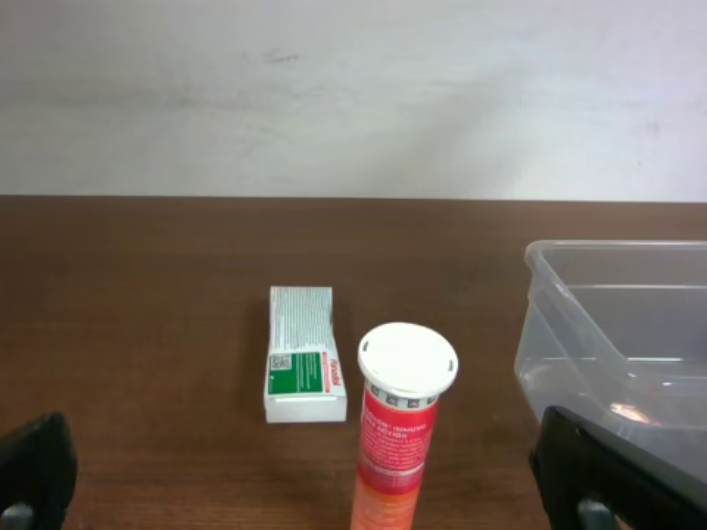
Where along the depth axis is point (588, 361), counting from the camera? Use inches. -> Around 9.9 in.
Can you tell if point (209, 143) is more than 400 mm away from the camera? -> yes
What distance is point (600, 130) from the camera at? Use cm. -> 61.0 cm.
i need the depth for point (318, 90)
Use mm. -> It's roughly 558 mm from the lens.
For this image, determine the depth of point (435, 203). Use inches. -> Its depth is about 24.6 in.
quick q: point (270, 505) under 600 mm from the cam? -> yes
